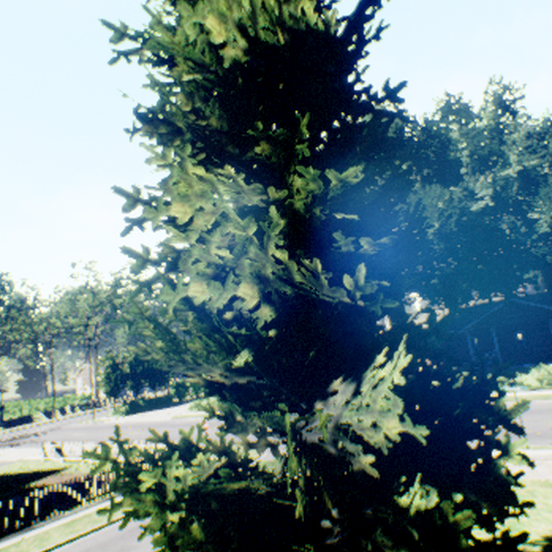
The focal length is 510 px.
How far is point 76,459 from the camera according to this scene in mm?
34025

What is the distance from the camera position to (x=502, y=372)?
338 inches

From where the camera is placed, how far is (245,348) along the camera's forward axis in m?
7.67

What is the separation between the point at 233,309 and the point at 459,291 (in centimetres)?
3092

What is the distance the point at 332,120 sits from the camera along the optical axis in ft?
29.7

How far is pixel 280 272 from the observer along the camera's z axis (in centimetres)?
729

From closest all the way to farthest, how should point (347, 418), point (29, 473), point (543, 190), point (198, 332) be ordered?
point (347, 418), point (198, 332), point (29, 473), point (543, 190)

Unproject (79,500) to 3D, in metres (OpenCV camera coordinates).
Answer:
(-8.71, 9.91, 24.14)

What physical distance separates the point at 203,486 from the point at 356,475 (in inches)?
78.6

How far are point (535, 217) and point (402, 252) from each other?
5051cm

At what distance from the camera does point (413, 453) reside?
26.1ft

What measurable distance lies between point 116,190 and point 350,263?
418cm

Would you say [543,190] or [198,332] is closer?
[198,332]

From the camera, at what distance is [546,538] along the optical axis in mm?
12407

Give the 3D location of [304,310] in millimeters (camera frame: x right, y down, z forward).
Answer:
(464, 514, 8022)

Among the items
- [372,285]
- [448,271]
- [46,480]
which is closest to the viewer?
[372,285]

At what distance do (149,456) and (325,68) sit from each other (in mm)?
6834

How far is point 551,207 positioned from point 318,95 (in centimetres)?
4738

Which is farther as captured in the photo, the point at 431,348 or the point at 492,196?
the point at 492,196

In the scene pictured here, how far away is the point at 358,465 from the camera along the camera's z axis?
6873mm

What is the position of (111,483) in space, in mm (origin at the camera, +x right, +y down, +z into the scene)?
(-2283, 2858, 7509)

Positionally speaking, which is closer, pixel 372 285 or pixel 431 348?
pixel 372 285

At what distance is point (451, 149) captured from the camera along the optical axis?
3643 cm
